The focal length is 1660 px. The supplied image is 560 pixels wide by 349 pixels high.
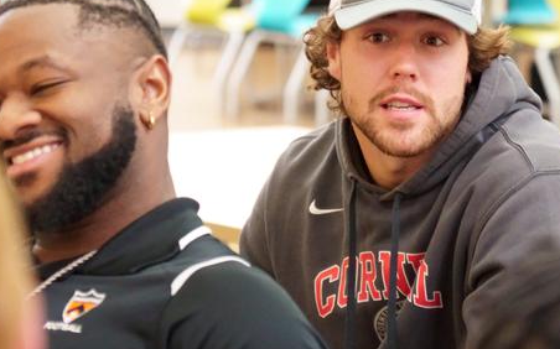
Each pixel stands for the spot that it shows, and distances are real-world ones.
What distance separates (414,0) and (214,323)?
3.36 ft

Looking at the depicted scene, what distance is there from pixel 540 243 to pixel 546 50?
7.10m

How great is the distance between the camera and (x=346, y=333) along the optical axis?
2538 mm

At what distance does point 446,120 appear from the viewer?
2526 millimetres

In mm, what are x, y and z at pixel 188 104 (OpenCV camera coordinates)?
(-574, -441, 10509)

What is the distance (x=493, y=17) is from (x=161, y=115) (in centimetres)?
939

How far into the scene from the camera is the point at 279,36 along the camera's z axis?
1017 centimetres

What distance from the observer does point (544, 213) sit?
2275 millimetres

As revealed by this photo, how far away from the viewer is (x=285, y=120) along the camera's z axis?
9698 mm

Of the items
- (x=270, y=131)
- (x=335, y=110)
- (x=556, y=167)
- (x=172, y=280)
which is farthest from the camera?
(x=270, y=131)

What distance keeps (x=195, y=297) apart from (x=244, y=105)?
8815 mm

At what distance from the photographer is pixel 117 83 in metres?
1.90

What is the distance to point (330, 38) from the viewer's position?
2797 mm

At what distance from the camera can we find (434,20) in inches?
103

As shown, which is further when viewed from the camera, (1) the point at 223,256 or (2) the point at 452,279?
(2) the point at 452,279

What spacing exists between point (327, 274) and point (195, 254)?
2.70 feet

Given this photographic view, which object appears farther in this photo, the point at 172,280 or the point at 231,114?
the point at 231,114

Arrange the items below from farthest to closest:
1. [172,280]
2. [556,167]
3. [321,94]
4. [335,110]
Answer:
[321,94] > [335,110] > [556,167] > [172,280]

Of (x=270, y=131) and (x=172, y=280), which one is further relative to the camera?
(x=270, y=131)

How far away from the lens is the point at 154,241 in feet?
5.99

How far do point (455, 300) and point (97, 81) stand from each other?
28.6 inches

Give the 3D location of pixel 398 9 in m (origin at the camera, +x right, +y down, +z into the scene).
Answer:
(0.18, -0.26, 2.56)

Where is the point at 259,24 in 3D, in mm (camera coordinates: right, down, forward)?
(-124, -921, 10181)
